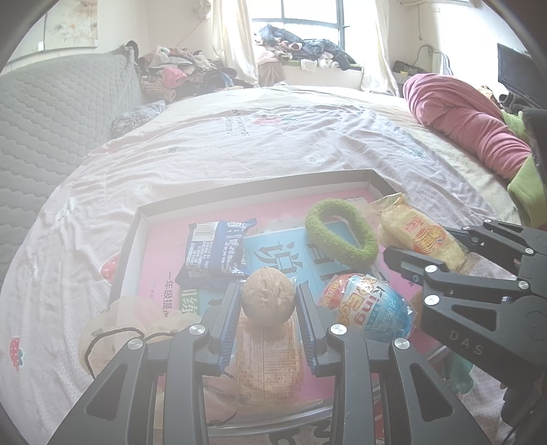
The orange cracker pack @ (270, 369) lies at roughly 102 millimetres from the camera.
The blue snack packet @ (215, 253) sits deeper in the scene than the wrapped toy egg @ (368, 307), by 70 millimetres.
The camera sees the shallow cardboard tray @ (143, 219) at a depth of 222 millimetres.
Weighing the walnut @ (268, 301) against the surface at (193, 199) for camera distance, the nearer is the walnut @ (268, 301).
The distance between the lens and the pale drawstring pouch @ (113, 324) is 93 millimetres.
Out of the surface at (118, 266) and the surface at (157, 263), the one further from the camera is the surface at (157, 263).
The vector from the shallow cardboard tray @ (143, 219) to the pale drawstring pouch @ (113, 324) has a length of 160 millimetres.
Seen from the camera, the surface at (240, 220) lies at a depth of 231 millimetres.
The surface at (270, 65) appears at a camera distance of 1795 millimetres.
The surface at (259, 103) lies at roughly 738 millimetres from the camera.
